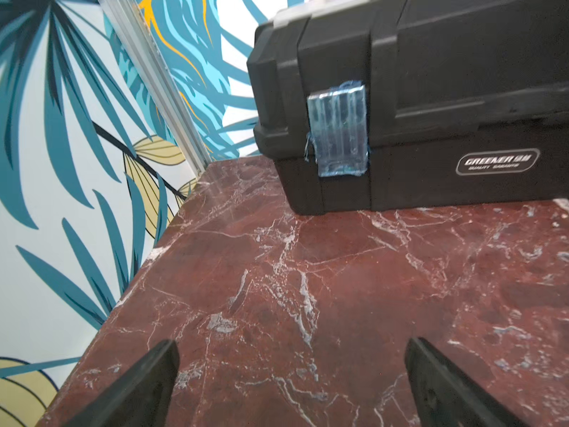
(1) Checking: how far is the spot at pixel 349,122 from the spot at pixel 230,190 in centimeters? No need to be exact.
Solution: Approx. 24 centimeters
(2) Which has more distance from the camera: the spot at pixel 458,343 or the spot at pixel 230,190?
Solution: The spot at pixel 230,190
(3) Guess how far the spot at pixel 308,274 is from the lens. Answer in centimeters. No need to be exact.
Solution: Approx. 24 centimeters
